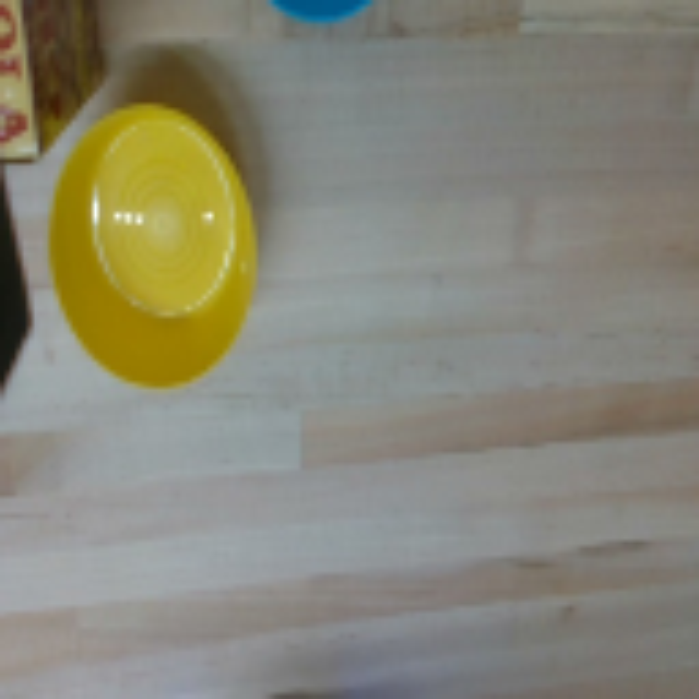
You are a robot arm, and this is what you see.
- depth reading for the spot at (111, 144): 39.9 centimeters
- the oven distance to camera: not found
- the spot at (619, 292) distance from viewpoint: 47.9 centimeters
